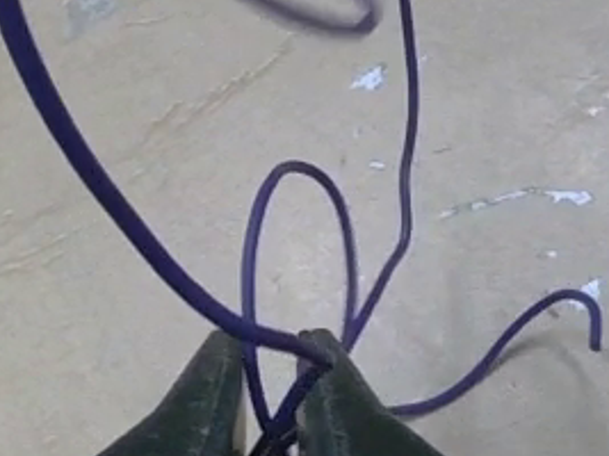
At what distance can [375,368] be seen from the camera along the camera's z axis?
200 mm

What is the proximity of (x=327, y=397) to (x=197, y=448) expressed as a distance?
20 millimetres

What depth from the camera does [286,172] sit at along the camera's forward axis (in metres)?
0.226

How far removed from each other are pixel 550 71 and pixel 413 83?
0.030 meters

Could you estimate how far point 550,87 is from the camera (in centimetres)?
21.6

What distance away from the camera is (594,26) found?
0.220 metres

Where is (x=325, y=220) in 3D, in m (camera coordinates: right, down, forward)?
(0.004, -0.002, 0.218)

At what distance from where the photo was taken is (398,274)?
0.680ft

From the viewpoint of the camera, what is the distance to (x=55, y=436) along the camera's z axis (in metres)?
0.214

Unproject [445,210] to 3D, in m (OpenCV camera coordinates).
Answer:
(0.030, -0.003, 0.211)

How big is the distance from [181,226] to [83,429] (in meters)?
0.050

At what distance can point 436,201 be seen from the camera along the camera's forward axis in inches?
8.34

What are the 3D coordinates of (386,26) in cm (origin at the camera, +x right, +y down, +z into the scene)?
(1.9, -4.7, 23.5)

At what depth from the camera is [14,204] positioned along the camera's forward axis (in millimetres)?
245

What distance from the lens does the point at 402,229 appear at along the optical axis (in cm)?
21.1

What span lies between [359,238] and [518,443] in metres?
0.055
